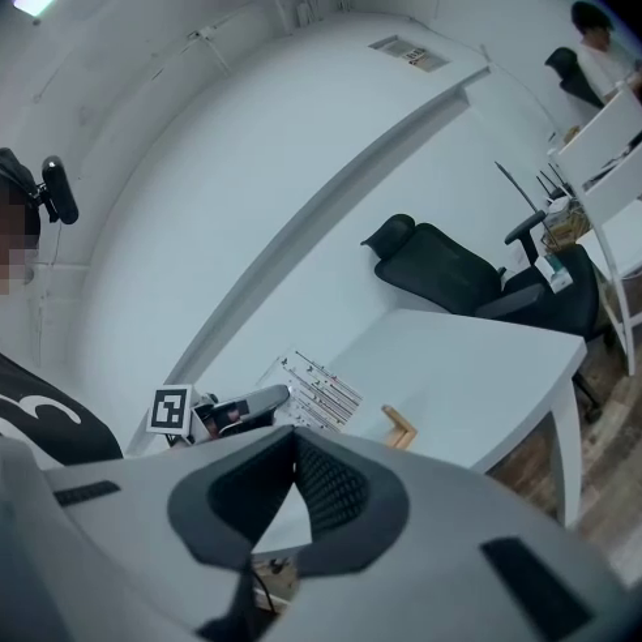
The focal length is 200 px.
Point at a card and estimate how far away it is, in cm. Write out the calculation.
Pixel: (315, 382)
Endpoints: (266, 373), (345, 425)
Size in pixels = √((345 − 266)² + (425 − 373)²) = 95 px
Real size ≈ 14.1 cm
Depth = focal length × real size ÷ size in pixels = 200 × 14.1 ÷ 95 = 29.7 cm
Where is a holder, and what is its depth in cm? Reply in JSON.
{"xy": [399, 424], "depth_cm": 25.9}
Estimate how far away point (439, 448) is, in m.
0.211
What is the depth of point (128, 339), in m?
1.328
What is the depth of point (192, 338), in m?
1.174
